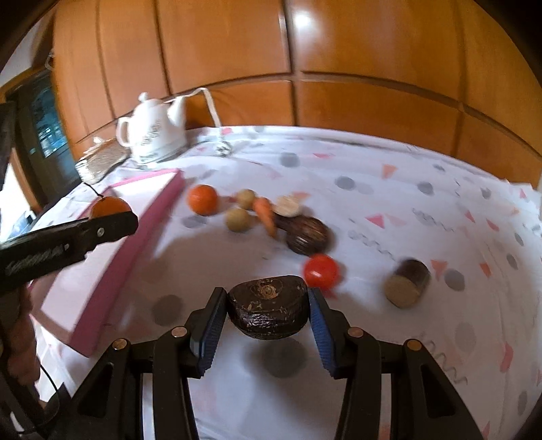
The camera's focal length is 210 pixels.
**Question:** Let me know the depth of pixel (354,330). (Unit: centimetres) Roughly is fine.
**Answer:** Roughly 7 centimeters from the viewpoint.

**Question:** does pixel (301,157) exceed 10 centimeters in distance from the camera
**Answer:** Yes

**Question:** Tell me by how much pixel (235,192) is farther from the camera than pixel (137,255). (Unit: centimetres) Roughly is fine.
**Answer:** 8 centimeters more distance.

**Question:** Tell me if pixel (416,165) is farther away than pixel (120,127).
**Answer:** No

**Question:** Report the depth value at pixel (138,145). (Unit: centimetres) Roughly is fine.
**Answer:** Estimated at 39 centimeters.

